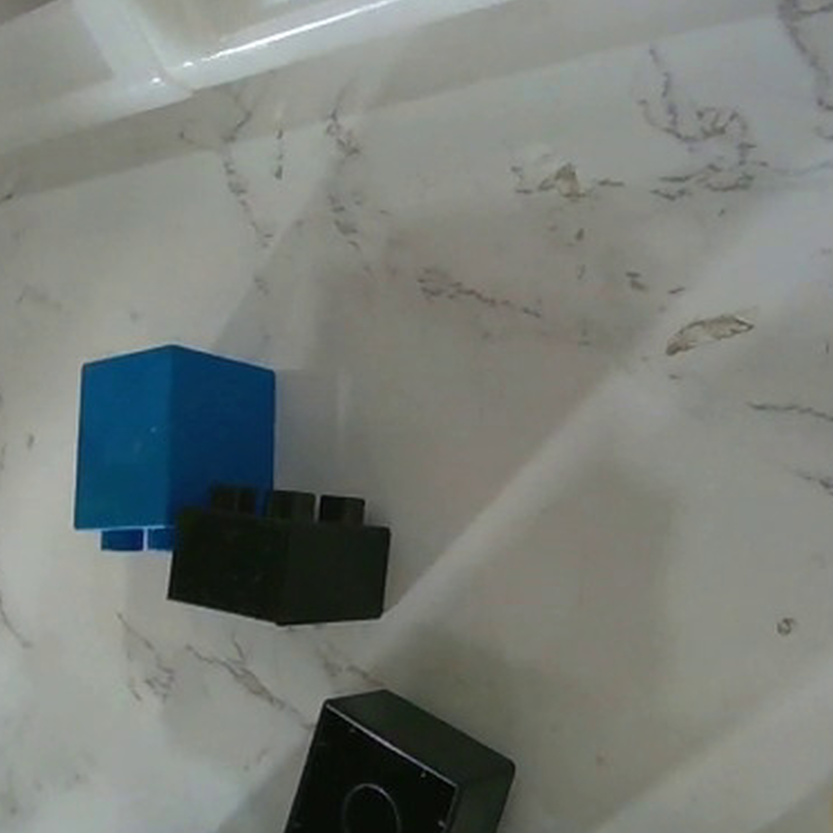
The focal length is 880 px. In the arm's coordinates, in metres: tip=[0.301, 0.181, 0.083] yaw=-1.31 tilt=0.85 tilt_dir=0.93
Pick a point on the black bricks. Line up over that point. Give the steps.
Black bricks: at (392, 818)
Spot straight below the gripper: (644, 713)
Error right in the picture ≈ -0.037 m
Error up in the picture ≈ -0.017 m
Picture right, in the arm's axes = (cos(yaw), sin(yaw)) = (cos(-1.31), sin(-1.31)) = (0.258, -0.966)
Picture up, in the arm's axes = (-sin(yaw), cos(yaw)) = (0.966, 0.258)
Move = error right · picture right + error up · picture up = -0.037 · (0.258, -0.966) + (-0.017) · (0.966, 0.258) = (-0.026, 0.031) m
Goal = tip + move = (0.301, 0.181) + (-0.026, 0.031) = (0.275, 0.212) m
Length of the move = √((-0.026)² + 0.031²) = 0.040 m
Lined up before the move (within 0.02 m)? 0.040 ≥ 0.02, so no
